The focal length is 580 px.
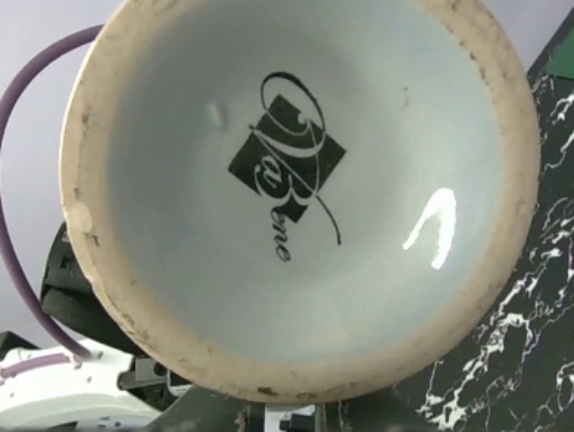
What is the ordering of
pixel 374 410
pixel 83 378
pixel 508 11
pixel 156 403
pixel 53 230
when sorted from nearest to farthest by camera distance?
pixel 374 410 → pixel 156 403 → pixel 83 378 → pixel 53 230 → pixel 508 11

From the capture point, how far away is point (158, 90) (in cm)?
9.0

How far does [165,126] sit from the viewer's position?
93mm

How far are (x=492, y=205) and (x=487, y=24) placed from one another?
27 mm

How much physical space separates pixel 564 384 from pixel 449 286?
1.554 ft

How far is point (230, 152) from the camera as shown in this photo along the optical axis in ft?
0.323

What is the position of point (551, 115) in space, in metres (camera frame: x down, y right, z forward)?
(-0.118, 0.312, 0.678)

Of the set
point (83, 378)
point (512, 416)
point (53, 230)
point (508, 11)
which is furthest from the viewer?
point (508, 11)

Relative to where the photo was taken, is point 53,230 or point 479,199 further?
point 53,230

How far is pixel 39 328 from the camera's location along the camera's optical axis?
29.41 inches

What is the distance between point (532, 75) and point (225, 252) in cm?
74.9

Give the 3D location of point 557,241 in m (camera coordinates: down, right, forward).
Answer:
(0.026, 0.275, 0.577)

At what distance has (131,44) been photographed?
8.5cm

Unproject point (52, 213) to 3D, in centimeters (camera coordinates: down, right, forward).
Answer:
(-0.3, -28.7, 71.2)

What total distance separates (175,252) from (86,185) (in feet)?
0.057

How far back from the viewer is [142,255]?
0.295 ft

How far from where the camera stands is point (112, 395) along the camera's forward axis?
379 mm

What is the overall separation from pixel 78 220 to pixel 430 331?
0.056 meters

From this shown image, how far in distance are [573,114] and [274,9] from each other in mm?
653

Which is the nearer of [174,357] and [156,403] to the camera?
[174,357]

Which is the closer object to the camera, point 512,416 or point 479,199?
point 479,199

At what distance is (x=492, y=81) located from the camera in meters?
0.089

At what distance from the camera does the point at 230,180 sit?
0.099 m
